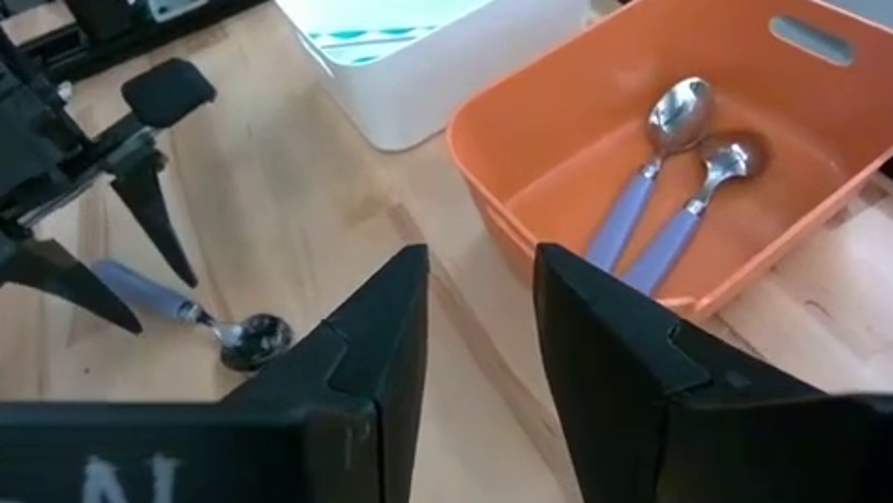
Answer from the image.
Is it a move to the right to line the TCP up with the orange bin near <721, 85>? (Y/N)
Y
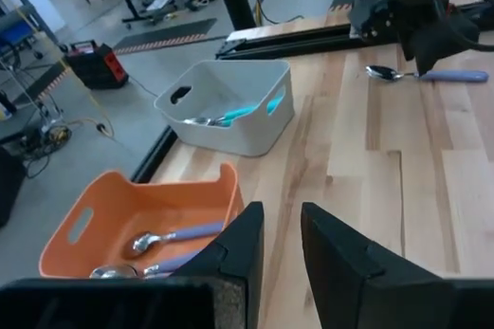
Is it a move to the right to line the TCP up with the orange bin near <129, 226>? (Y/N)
N
